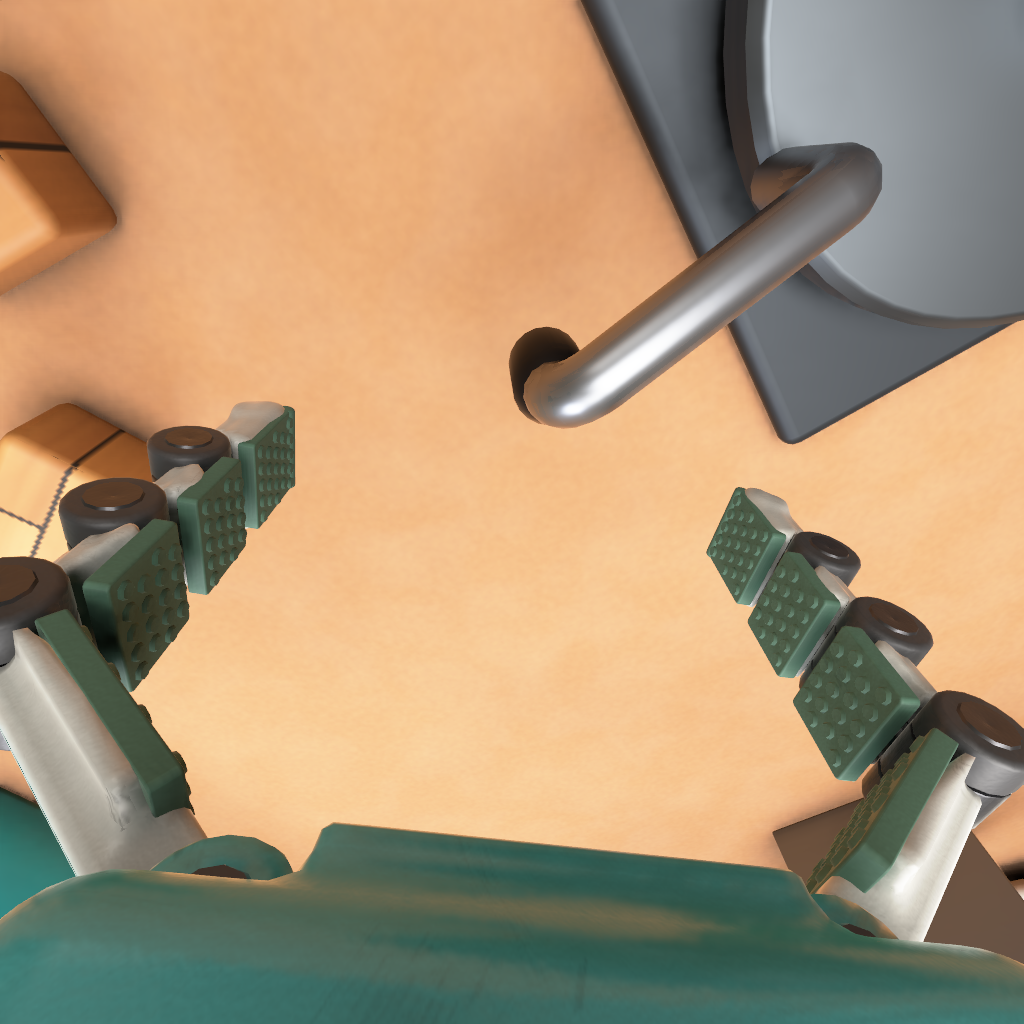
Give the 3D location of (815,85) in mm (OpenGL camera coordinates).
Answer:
(96, 135, -175)

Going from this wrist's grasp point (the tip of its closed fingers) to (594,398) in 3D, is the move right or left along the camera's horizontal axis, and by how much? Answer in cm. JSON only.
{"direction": "right", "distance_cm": 2.2}

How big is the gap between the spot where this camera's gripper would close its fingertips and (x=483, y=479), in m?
0.148

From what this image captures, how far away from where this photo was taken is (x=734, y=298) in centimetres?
14.9

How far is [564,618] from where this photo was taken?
352 mm

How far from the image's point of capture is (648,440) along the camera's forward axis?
0.950 ft

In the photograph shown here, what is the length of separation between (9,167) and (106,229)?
0.038m

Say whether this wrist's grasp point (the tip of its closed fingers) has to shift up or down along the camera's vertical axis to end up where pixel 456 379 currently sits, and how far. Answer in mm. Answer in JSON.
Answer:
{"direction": "up", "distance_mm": 56}

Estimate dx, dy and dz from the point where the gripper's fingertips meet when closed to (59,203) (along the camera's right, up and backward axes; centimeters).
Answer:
(-15.9, 10.0, -4.3)

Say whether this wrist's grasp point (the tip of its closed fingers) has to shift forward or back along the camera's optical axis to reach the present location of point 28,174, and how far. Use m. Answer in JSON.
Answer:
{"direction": "forward", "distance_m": 0.035}

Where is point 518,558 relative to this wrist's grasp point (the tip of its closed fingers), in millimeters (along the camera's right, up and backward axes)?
(3, -35, -175)

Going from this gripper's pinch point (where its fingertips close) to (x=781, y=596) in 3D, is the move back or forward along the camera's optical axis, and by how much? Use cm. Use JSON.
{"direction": "back", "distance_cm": 2.6}

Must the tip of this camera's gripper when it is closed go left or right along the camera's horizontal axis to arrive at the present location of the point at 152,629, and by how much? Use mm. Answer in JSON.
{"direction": "left", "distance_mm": 59}

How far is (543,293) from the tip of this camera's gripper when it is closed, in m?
0.135

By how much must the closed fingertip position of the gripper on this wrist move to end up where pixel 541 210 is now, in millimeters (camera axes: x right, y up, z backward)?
(11, 119, -82)

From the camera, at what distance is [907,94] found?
0.581 feet

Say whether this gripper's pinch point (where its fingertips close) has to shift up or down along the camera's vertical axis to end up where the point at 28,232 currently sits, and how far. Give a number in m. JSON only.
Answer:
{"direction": "up", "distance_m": 0.087}

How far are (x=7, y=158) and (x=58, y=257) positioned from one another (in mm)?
45

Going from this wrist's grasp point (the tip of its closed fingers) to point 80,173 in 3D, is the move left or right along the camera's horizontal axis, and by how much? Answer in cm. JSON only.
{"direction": "left", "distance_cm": 16.4}

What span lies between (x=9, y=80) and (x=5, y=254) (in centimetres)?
6.2
